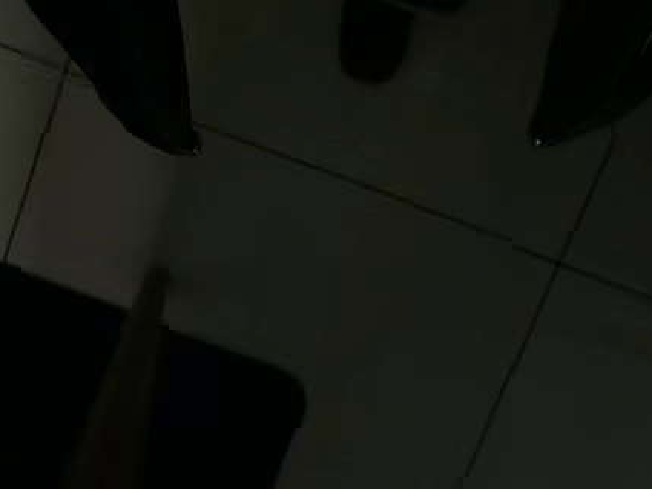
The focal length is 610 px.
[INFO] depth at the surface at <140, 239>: 71 centimetres
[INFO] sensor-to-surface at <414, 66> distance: 66 centimetres
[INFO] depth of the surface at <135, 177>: 70 centimetres
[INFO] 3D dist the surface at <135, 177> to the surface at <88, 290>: 15 centimetres
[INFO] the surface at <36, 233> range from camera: 71 centimetres
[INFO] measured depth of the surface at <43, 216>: 71 centimetres
